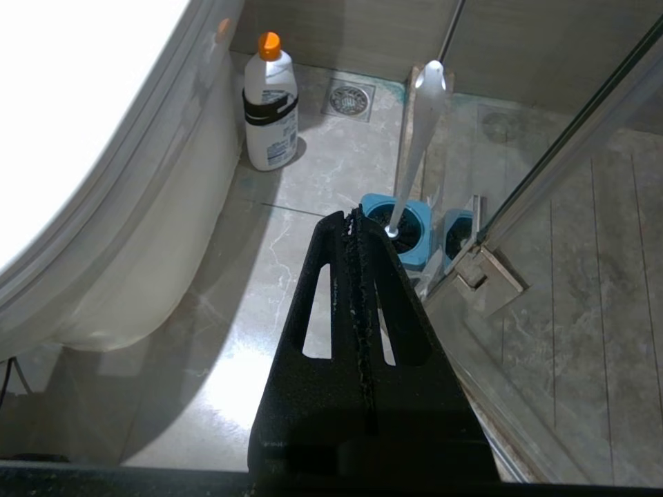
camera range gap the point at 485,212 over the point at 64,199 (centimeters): 13.1
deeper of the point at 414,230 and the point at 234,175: point at 234,175
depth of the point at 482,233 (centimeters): 40.7
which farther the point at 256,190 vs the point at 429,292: point at 256,190
